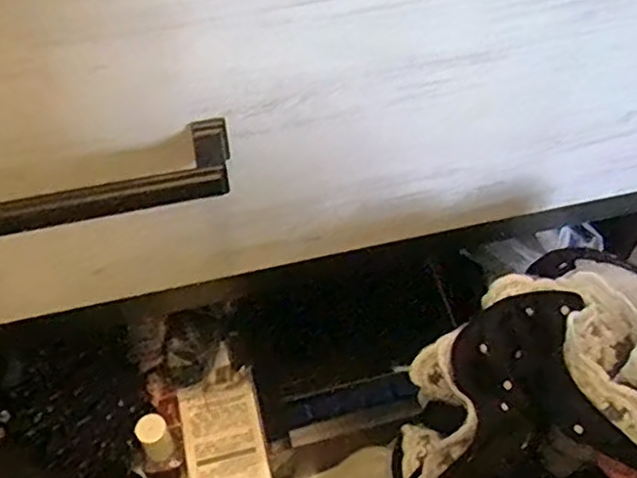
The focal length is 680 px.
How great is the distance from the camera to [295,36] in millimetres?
241

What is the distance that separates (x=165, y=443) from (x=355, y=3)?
11.70 inches

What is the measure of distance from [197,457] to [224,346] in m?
0.072

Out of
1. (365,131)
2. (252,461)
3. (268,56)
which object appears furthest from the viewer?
(252,461)

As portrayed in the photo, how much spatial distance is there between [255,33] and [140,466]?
0.306 metres

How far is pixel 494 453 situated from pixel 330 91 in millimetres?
175

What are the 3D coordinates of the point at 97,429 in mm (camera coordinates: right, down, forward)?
(-138, 119, 434)

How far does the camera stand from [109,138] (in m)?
0.258

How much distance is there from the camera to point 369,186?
1.034 ft

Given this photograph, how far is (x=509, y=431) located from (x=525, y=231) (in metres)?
0.181

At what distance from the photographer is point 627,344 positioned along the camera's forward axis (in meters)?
0.285

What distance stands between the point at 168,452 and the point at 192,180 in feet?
0.766

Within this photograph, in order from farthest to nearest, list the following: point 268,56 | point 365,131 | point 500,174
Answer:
point 500,174
point 365,131
point 268,56

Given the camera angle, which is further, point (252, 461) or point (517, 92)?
point (252, 461)

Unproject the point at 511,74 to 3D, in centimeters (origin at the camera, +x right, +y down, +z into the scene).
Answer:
(8.1, -6.9, 28.2)

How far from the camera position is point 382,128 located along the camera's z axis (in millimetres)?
291

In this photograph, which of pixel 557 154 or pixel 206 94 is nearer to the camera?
pixel 206 94

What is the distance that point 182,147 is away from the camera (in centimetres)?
26.4

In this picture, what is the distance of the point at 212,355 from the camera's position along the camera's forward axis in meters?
0.454

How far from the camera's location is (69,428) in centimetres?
43.0

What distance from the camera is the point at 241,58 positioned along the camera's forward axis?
243 mm

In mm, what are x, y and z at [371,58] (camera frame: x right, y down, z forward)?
(20, -69, 259)

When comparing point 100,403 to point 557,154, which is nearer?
point 557,154
